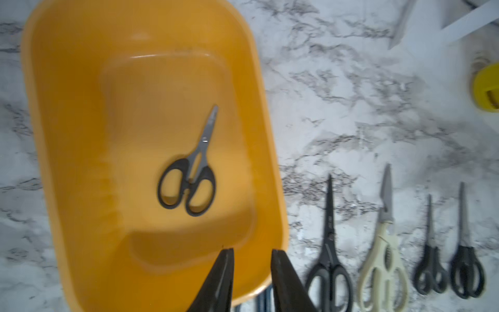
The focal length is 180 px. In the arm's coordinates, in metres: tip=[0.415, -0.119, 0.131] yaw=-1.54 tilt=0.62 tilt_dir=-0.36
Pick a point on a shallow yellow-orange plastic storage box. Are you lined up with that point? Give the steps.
Shallow yellow-orange plastic storage box: pixel (130, 67)
Spot straight below the gripper: (227, 215)
Gap right in the picture ≈ -0.104 m
Gap up in the picture ≈ 0.149 m
Picture right, in the arm's axes = (cos(yaw), sin(yaw)) = (cos(-1.54), sin(-1.54)) = (0.031, -1.000)
Picture up, in the arm's axes = (-sin(yaw), cos(yaw)) = (1.000, 0.031)
Move = gap right × picture right + gap up × picture up = -0.104 × (0.031, -1.000) + 0.149 × (1.000, 0.031) = (0.146, 0.109) m
New position = tip + move = (0.415, -0.119) + (0.146, 0.109) = (0.561, -0.010) m
Distance to move = √(0.146² + 0.109²) = 0.182 m
Lined up (within 0.02 m)? 0.182 ≥ 0.02, so no
